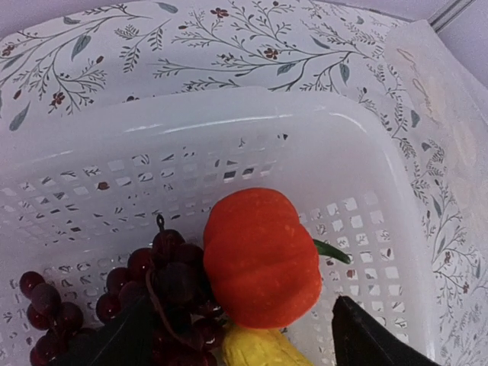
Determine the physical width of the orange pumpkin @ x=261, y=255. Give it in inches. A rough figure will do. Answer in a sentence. Measured across, the orange pumpkin @ x=261, y=255 comes to 2 inches.
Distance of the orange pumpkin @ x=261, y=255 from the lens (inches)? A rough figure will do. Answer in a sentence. The orange pumpkin @ x=261, y=255 lies at roughly 4 inches from the camera.
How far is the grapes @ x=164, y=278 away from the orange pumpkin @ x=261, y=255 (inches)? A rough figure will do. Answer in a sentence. The distance of the grapes @ x=164, y=278 from the orange pumpkin @ x=261, y=255 is about 2 inches.
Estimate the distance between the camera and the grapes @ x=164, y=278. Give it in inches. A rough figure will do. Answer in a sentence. Along the camera's viewing axis, the grapes @ x=164, y=278 are 4 inches out.
